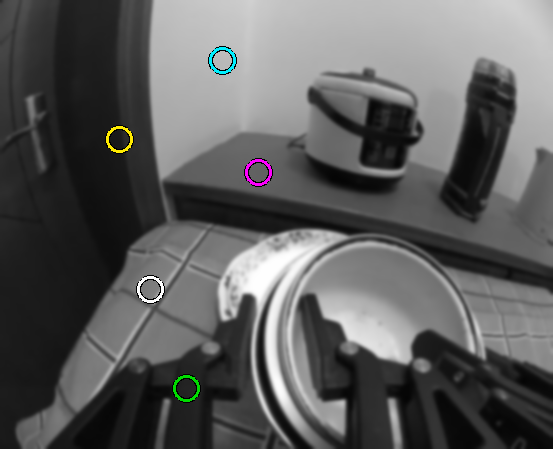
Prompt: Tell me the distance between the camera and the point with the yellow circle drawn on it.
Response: about 29.0 centimetres

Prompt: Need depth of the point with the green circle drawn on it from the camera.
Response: about 5.4 centimetres

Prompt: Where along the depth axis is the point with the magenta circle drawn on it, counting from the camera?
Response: about 45.4 centimetres

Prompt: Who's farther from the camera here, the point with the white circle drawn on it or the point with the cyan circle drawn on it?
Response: the point with the cyan circle drawn on it

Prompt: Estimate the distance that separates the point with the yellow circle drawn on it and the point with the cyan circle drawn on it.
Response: about 35.2 centimetres

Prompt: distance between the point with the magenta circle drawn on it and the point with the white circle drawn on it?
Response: about 28.8 centimetres

